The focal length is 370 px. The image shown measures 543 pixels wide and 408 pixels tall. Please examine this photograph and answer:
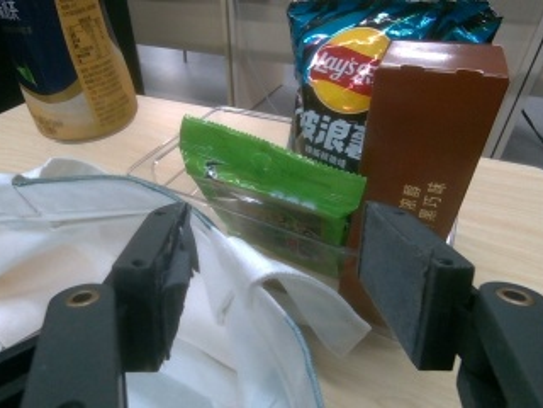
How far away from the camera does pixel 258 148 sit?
211mm

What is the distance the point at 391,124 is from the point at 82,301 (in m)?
0.159

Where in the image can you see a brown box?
(426, 148)

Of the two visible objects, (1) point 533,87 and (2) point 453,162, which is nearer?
(2) point 453,162

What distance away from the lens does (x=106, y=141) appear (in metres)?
0.512

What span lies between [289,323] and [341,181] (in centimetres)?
9.0

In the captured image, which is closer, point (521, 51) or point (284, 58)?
point (521, 51)

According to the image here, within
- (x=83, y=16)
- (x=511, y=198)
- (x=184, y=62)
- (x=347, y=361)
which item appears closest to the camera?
(x=83, y=16)

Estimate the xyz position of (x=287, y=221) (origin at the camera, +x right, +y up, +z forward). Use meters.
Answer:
(0.010, -0.012, 0.243)

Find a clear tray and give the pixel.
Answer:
(163, 157)

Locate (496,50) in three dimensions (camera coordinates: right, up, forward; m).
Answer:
(0.105, 0.072, 0.180)

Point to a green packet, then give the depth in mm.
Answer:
(265,182), 216 mm

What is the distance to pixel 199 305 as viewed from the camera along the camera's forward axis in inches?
10.87

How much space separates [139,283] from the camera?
69 millimetres

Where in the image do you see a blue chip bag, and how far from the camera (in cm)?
[345, 65], 25.7 cm

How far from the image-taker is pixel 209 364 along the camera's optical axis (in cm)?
24.4

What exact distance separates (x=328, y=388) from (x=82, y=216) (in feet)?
0.638

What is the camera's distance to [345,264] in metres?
0.251

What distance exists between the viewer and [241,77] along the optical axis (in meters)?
1.788

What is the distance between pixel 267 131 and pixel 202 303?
1.033 ft

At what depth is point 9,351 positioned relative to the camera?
0.194 feet
